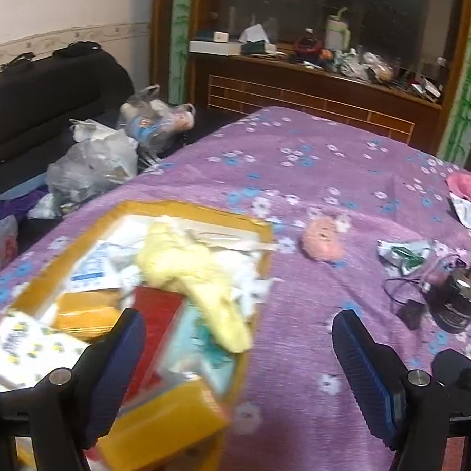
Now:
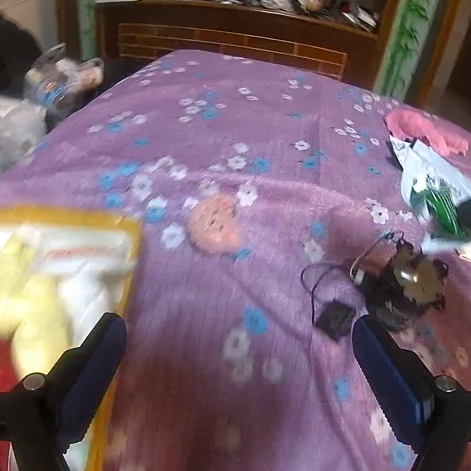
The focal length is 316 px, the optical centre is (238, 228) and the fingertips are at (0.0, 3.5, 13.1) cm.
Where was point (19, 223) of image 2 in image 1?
[158, 215]
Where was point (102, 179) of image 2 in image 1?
[228, 196]
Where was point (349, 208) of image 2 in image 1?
[418, 243]
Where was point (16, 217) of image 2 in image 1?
[157, 208]
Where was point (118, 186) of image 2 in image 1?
[241, 203]
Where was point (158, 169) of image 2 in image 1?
[276, 195]
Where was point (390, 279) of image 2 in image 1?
[451, 284]
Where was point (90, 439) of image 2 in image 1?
[232, 367]
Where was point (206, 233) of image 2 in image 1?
[317, 242]
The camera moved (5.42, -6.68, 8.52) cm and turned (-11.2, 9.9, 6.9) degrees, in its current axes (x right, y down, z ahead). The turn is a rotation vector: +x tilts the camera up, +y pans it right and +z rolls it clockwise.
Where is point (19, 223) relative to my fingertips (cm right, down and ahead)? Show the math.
Same point in image 1: (158, 215)
Lens distortion: too large to triangulate
Estimated depth ≈ 25.7 cm
Right of the camera ≈ -21.6 cm
Down from the camera ≈ -0.6 cm
Offset = (right, down, depth) − fingertips = (-21.6, -0.6, 25.7) − (0.0, 3.5, 13.1) = (-21.6, -4.1, 12.6) cm
If I closed now, would that point be between the fingertips? no
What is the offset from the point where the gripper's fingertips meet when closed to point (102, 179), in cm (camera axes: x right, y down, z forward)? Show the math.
Same point in image 1: (228, 196)
Lens distortion: too large to triangulate
Estimated depth ≈ 32.1 cm
Right of the camera ≈ -14.9 cm
Down from the camera ≈ -5.5 cm
Offset = (right, down, depth) − fingertips = (-14.9, -5.5, 32.1) − (0.0, 3.5, 13.1) = (-14.9, -9.0, 19.0) cm
If I closed now, would that point be between the fingertips? no
